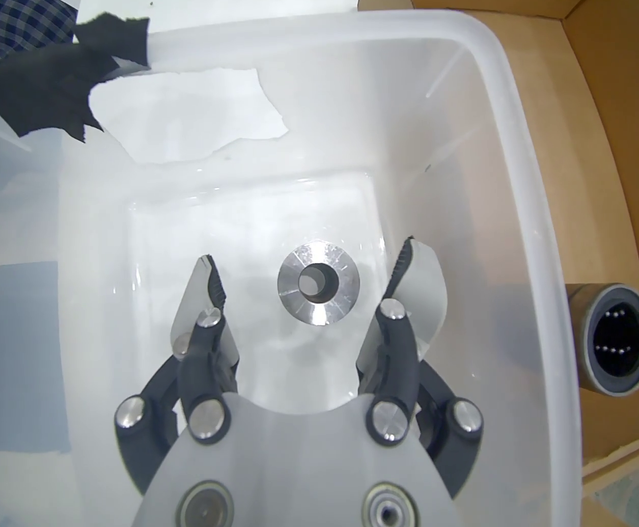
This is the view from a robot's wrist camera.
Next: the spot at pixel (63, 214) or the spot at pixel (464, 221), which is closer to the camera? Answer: Should be the spot at pixel (464, 221).
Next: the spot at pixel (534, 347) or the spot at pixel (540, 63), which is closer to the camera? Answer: Should be the spot at pixel (534, 347).
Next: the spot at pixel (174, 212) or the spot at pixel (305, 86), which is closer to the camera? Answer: Should be the spot at pixel (305, 86).
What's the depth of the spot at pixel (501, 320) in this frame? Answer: It's about 8.9 cm away.
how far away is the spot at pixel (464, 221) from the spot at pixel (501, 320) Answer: Just about 3.9 cm.
